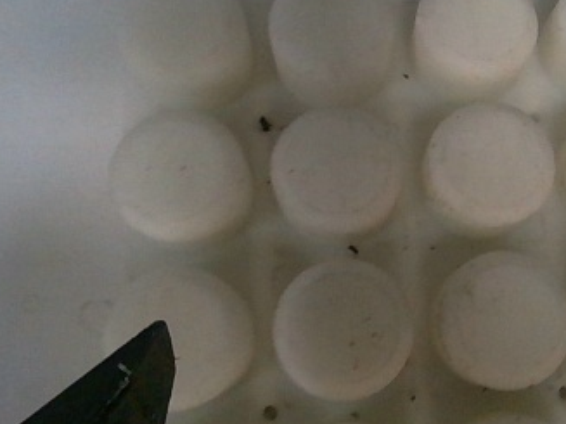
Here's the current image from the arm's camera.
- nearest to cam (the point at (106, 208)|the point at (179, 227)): the point at (179, 227)
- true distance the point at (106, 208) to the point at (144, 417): 0.081m
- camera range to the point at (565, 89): 0.155m
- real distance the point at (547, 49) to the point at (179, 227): 0.093m
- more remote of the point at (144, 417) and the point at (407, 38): the point at (407, 38)
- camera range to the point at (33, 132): 0.173m
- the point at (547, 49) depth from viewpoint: 0.154m
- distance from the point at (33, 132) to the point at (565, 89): 0.126m
